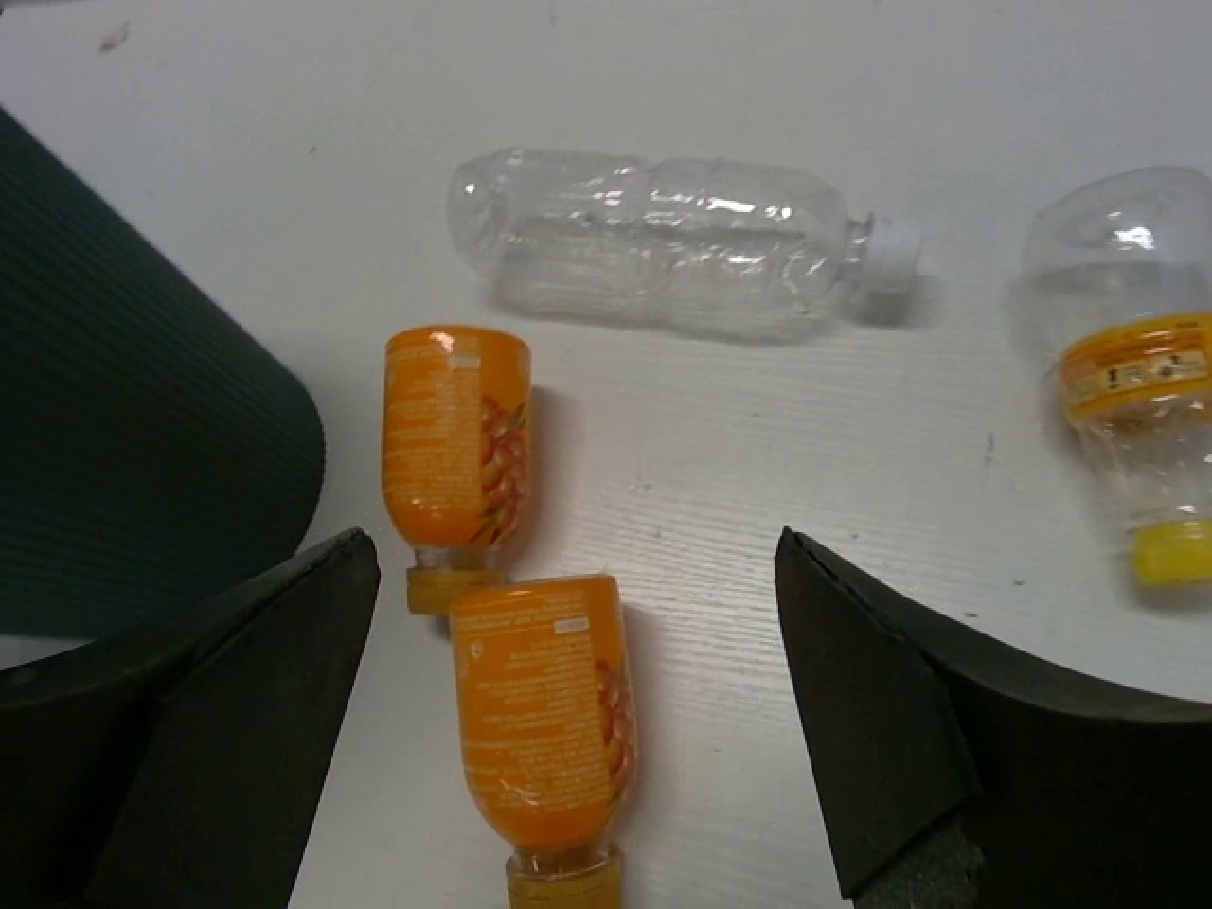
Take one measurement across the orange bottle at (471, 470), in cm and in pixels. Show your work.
True size ≈ 5.9 cm
Opposite edges: (383, 470), (529, 470)
Apparent size = 529 - 383 = 146 px
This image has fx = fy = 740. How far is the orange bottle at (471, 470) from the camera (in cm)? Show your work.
Distance from the camera = focal length · true size / apparent size = 740 · 5.9 / 146 = 29.9 cm
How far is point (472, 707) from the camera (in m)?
0.25
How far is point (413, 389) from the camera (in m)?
0.30
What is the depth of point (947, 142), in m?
0.36
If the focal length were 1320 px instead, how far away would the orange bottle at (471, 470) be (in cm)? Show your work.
Distance from the camera = focal length · true size / apparent size = 1320 · 5.9 / 146 = 53.3 cm
